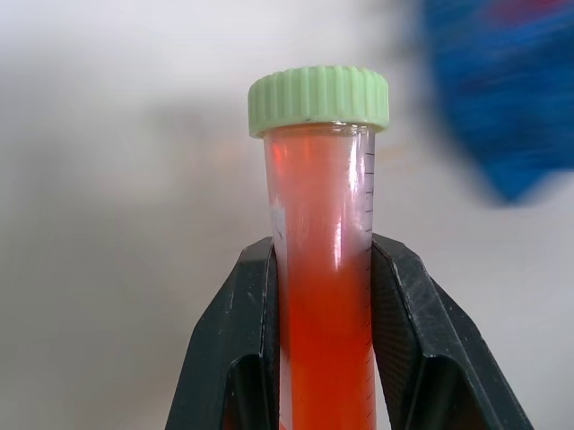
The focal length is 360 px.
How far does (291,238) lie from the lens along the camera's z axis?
8.0 centimetres

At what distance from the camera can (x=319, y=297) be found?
0.259 ft

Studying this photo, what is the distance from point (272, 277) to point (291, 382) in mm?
28

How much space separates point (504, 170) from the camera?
7.25 inches

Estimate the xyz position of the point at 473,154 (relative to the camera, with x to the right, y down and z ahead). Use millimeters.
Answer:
(98, -32, 184)

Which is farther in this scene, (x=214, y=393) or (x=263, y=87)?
(x=263, y=87)

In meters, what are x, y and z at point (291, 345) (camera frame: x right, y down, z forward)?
(0.002, 0.031, 0.083)

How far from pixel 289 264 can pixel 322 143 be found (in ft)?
0.092

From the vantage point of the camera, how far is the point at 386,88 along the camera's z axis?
0.083 metres

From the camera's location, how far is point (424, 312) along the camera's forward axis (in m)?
0.064

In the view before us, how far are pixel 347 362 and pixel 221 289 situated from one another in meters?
0.035

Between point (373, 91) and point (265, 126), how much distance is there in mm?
25

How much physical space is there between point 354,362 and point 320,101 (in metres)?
0.059

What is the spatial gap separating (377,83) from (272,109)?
0.95 inches

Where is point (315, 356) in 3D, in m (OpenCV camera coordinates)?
(0.007, 0.032, 0.081)

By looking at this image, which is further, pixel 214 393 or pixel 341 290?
pixel 341 290

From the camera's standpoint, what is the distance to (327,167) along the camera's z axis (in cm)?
7.7

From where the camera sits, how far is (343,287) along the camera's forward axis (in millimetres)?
79

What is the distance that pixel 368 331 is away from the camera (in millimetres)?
84

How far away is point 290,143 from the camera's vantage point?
7.8cm

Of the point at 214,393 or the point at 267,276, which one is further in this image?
the point at 267,276
